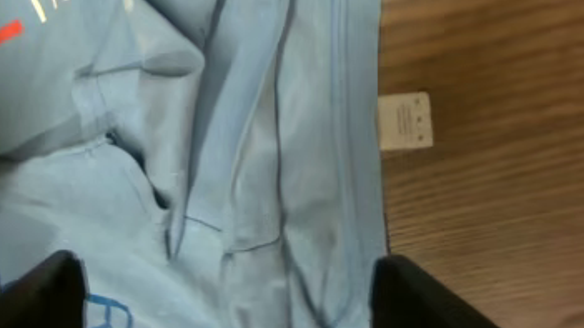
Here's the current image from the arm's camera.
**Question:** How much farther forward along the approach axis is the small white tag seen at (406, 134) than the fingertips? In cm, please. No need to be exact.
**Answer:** Estimated 15 cm.

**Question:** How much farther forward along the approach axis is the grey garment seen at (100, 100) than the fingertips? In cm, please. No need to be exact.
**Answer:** Estimated 18 cm.

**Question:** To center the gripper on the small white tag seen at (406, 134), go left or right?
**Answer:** The answer is right.

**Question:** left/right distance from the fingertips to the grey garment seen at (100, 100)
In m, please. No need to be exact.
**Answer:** From here, 0.07 m to the left.

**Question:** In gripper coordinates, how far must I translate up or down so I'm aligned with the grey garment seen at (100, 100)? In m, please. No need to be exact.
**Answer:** Shift 0.05 m down.

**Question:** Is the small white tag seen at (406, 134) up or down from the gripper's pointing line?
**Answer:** It's down.

